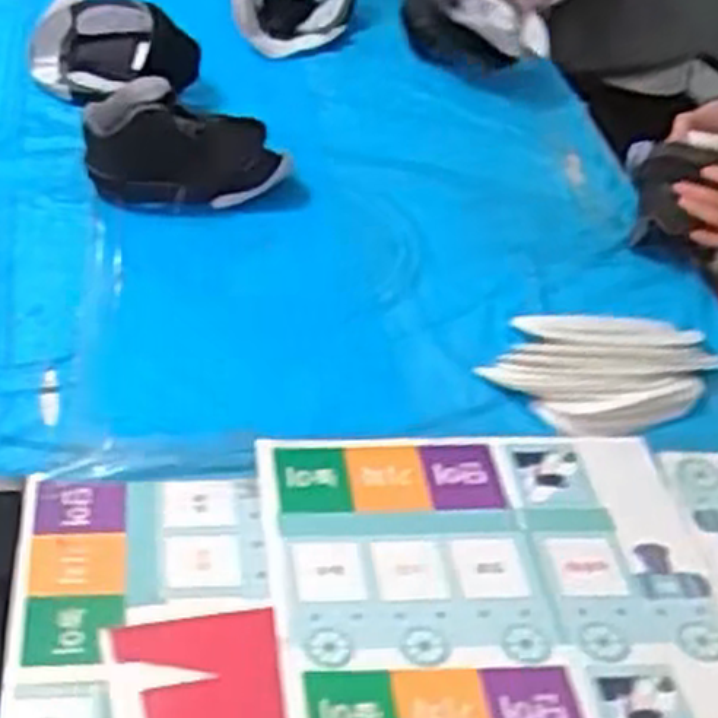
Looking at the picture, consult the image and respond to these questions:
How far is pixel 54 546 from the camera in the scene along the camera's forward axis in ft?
3.391

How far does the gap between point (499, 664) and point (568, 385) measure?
0.364 metres

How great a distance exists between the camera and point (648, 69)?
239.2cm

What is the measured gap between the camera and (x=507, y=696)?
96.2 centimetres

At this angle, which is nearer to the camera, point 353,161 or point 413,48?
point 353,161

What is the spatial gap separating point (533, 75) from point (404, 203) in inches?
13.94

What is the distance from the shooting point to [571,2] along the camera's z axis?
225.3cm

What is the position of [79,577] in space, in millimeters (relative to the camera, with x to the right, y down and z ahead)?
(-249, 196, 1014)

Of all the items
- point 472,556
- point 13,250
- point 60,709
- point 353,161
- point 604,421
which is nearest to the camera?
point 60,709

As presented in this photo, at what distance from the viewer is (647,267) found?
1.510m

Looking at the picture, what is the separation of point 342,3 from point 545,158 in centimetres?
61.2

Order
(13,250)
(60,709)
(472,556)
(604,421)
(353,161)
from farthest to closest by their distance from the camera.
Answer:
(353,161)
(13,250)
(604,421)
(472,556)
(60,709)

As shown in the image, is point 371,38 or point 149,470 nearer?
point 149,470

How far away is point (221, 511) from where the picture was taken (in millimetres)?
1086

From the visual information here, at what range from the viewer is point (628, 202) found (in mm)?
1572

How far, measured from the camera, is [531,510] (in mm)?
1126

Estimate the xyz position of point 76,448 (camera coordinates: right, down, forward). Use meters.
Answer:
(-0.279, 0.090, 1.117)

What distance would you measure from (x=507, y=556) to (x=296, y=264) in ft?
1.717

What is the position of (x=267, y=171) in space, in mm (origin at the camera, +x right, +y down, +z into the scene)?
(-122, -251, 1530)

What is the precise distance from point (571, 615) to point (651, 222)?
2.052 feet

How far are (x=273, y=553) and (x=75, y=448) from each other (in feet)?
0.753

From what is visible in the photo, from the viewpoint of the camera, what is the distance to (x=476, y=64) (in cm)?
183.7

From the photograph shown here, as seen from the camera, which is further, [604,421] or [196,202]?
[196,202]
